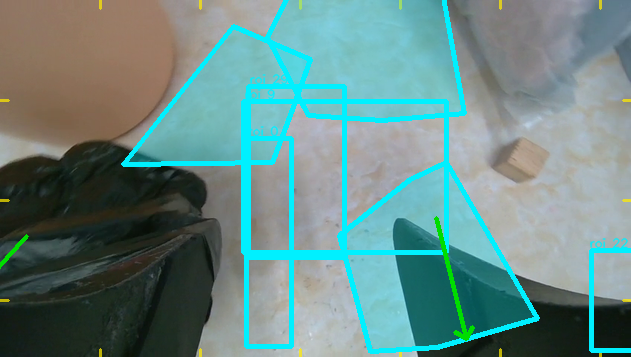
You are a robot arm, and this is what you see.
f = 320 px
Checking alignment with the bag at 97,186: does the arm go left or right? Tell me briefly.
Going by the photo, left.
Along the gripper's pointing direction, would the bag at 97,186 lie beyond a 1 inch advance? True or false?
True
